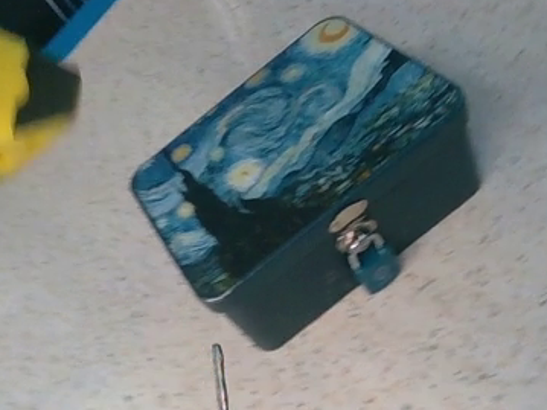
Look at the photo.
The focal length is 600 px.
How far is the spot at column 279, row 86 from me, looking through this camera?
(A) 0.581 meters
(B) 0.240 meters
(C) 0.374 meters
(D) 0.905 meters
(C) 0.374 meters
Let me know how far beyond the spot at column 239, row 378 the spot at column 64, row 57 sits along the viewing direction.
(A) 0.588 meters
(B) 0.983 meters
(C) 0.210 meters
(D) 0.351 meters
(D) 0.351 meters
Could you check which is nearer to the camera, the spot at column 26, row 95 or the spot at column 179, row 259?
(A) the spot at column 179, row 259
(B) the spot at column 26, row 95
(B) the spot at column 26, row 95
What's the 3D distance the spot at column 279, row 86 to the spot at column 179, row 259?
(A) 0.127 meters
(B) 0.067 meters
(A) 0.127 meters
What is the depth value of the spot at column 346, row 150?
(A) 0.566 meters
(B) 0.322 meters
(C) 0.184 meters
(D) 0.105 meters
(B) 0.322 meters
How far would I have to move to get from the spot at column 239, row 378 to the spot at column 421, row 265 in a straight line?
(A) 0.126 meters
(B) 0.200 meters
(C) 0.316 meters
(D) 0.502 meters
(A) 0.126 meters
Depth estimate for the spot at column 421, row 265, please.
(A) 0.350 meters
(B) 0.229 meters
(A) 0.350 meters
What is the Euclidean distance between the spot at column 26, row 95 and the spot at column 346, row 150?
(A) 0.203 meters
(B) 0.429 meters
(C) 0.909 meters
(A) 0.203 meters
